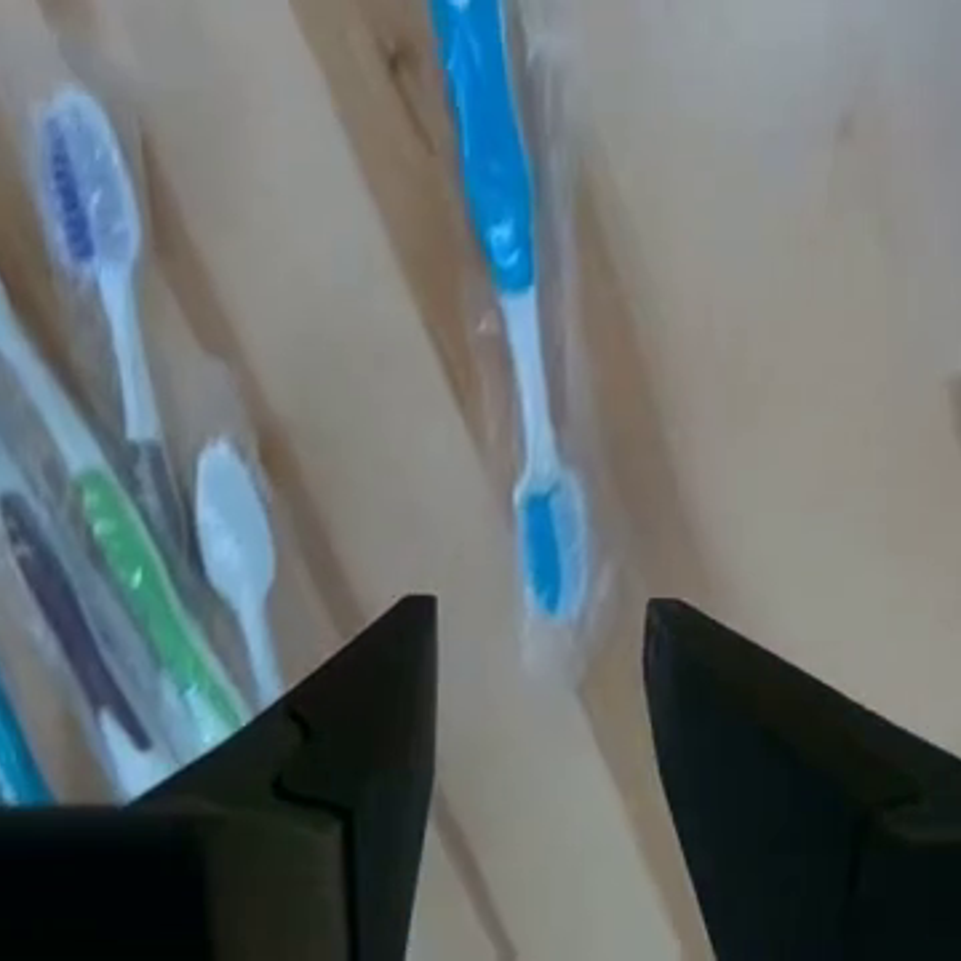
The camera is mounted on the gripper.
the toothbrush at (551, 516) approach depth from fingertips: 7 cm
